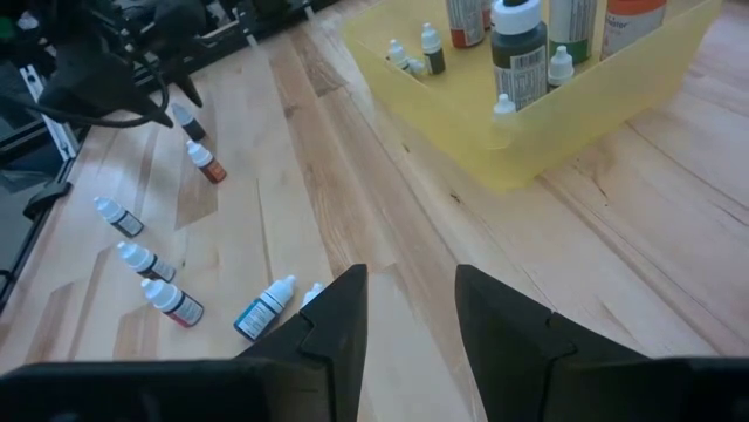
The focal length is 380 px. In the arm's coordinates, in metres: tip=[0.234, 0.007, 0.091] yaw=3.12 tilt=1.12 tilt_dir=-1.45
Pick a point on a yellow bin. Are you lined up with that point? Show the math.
Yellow bin: pixel (503, 150)
Where the gripper would land, going straight down: (462, 396)
Offset right in the picture ≈ 0.048 m
Offset up in the picture ≈ 0.123 m
Picture right, in the arm's axes = (cos(yaw), sin(yaw)) = (cos(3.12), sin(3.12)) = (-1.000, 0.022)
Picture up, in the arm's axes = (-sin(yaw), cos(yaw)) = (-0.022, -1.000)
Move = offset right · picture right + offset up · picture up = 0.048 · (-1.000, 0.022) + 0.123 · (-0.022, -1.000) = (-0.051, -0.122) m
New position = tip + move = (0.234, 0.007) + (-0.051, -0.122) = (0.183, -0.115) m
Length of the move = √((-0.051)² + (-0.122)²) = 0.132 m
Lined up (within 0.02 m)? 0.132 ≥ 0.02, so no
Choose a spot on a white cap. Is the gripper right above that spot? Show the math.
White cap: pixel (516, 19)
Where the gripper would land, going straight down: (462, 396)
Offset right in the picture ≈ 0.073 m
Offset up in the picture ≈ 0.191 m
Picture right, in the arm's axes = (cos(yaw), sin(yaw)) = (cos(3.12), sin(3.12)) = (-1.000, 0.022)
Picture up, in the arm's axes = (-sin(yaw), cos(yaw)) = (-0.022, -1.000)
Move = offset right · picture right + offset up · picture up = 0.073 · (-1.000, 0.022) + 0.191 · (-0.022, -1.000) = (-0.077, -0.189) m
New position = tip + move = (0.234, 0.007) + (-0.077, -0.189) = (0.157, -0.182) m
Length of the move = √((-0.077)² + (-0.189)²) = 0.204 m
Lined up (within 0.02 m)? 0.204 ≥ 0.02, so no
